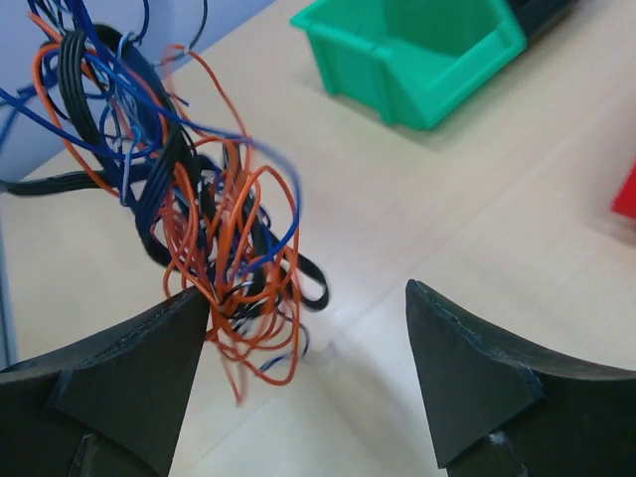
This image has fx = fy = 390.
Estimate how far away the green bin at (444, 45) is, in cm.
35.7
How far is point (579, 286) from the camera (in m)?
0.237
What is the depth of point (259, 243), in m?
0.152
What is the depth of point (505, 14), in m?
0.322
